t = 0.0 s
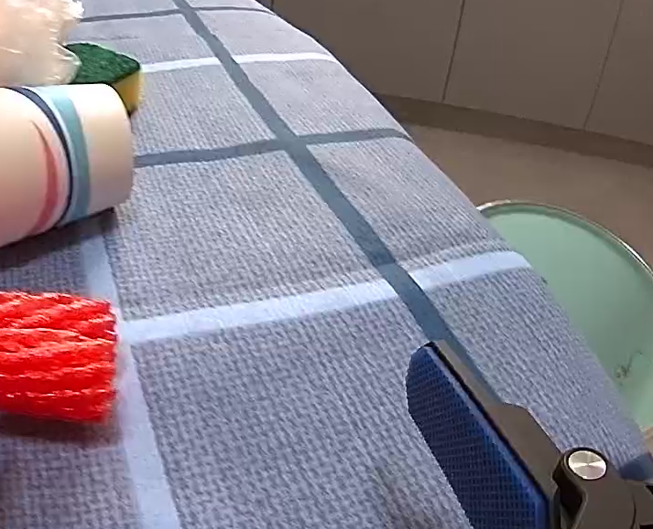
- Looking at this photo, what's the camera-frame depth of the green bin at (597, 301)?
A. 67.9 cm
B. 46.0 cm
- B.
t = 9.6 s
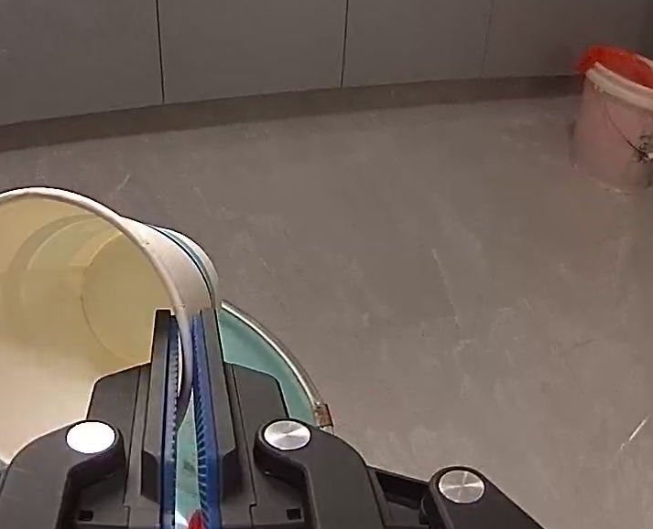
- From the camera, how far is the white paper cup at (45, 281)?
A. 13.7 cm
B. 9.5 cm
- A.
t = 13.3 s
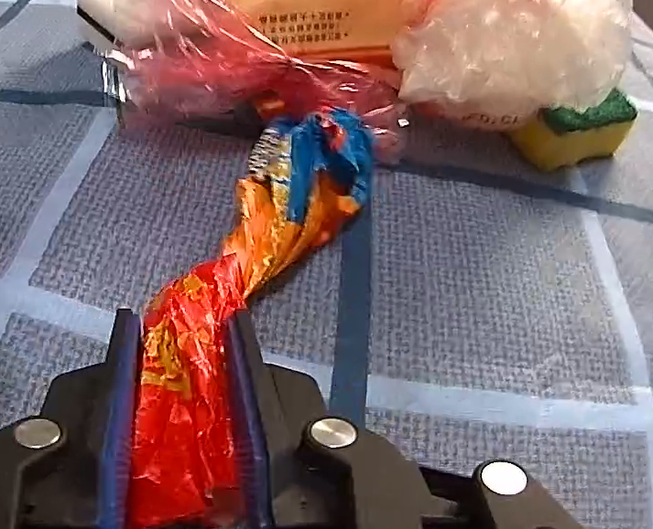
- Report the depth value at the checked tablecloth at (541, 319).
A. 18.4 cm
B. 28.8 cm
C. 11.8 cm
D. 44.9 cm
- A.
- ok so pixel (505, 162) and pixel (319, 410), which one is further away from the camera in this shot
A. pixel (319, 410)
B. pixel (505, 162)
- B.
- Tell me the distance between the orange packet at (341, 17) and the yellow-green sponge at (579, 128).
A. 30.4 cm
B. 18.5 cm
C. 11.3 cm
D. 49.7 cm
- C.
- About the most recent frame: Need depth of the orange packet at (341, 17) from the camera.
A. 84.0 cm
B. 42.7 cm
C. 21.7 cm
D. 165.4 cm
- C.
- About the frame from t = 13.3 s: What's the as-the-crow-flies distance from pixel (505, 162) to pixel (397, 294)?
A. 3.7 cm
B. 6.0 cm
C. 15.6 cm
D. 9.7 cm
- D.
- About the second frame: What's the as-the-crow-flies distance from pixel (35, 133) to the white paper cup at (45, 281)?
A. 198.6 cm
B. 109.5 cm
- B.
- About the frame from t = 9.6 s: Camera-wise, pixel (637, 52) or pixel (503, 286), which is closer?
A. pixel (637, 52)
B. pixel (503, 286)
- B.
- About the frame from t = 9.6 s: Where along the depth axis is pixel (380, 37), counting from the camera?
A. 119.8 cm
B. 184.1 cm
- A.
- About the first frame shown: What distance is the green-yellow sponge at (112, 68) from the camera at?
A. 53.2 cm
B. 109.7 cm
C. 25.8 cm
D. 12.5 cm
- C.
